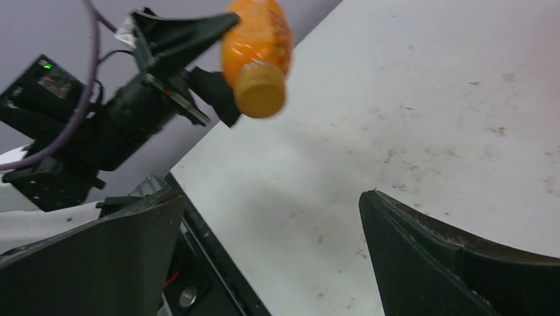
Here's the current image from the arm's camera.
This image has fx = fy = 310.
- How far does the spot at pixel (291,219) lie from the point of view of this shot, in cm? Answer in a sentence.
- Looking through the camera, the spot at pixel (291,219) is about 45 cm away.
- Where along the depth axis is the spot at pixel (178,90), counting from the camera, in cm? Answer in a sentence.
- The camera sees the spot at pixel (178,90) at a depth of 27 cm.
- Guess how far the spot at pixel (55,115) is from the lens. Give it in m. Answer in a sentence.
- The distance from the camera to the spot at pixel (55,115) is 0.28 m.
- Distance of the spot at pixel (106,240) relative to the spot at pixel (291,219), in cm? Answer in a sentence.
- The estimated distance from the spot at pixel (106,240) to the spot at pixel (291,219) is 38 cm.
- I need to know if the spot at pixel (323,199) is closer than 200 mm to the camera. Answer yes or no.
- No.
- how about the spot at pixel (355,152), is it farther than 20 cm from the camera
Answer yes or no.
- Yes.
